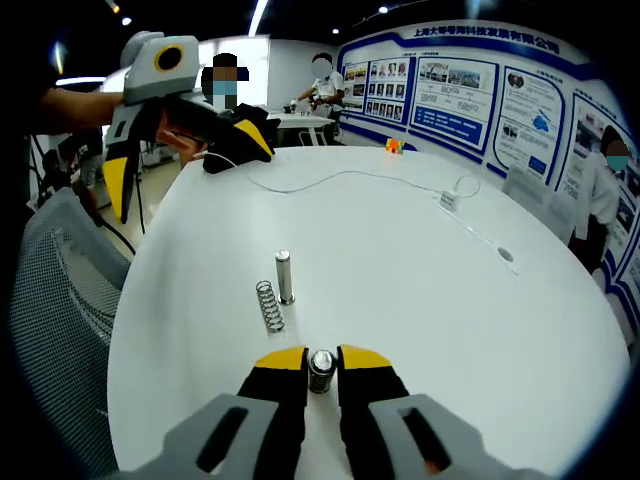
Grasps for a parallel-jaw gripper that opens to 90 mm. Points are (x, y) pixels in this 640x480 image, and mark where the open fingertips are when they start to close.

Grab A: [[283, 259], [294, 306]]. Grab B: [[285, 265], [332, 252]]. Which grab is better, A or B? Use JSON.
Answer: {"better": "A", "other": "finger_hits_object"}

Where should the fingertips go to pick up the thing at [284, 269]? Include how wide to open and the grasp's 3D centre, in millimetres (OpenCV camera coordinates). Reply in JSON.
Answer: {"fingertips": [[252, 289], [317, 277]], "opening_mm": 57, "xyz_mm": [-33, 31, 177]}

